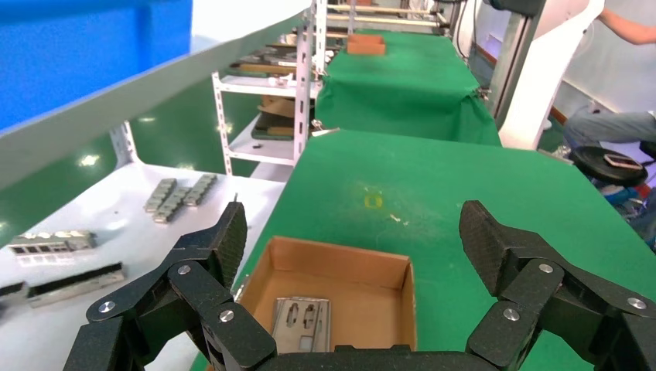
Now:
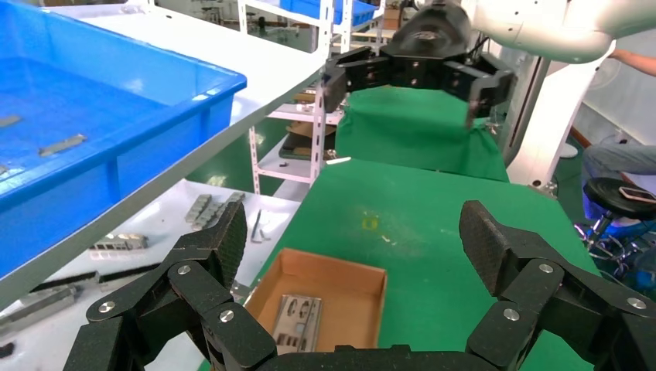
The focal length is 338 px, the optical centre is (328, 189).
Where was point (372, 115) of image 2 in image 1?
[355, 85]
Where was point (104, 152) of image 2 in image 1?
out of view
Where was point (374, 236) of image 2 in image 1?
[382, 216]
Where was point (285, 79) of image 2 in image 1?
[262, 16]
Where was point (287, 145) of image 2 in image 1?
[260, 125]
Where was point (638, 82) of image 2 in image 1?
[610, 51]
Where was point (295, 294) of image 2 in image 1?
[293, 296]
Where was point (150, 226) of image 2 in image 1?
[99, 219]
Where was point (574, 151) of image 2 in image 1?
[549, 125]
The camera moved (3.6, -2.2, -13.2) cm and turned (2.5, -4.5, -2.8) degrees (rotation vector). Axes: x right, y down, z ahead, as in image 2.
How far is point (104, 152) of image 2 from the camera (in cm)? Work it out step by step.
Same point in image 1: out of view, so can't triangulate
Estimated depth ≈ 23.1 cm
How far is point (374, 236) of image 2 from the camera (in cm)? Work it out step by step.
Same point in image 1: (382, 216)
Lens distortion: small
Corrected for the turn = (382, 216) rotated by (-2.5, 4.5, 2.8) degrees = (408, 235)
Disparity in x = 408 - 374 = 34 px
Pixels from centre = 408 - 328 = 80 px
Depth = (focal length · move right - pixels from centre · move ahead) / disparity = (338 · 3.6 - 80 · (-13.2)) / 34 = (1216.8 - (-1056)) / 34 = 2272.8 / 34 = 66.8 cm
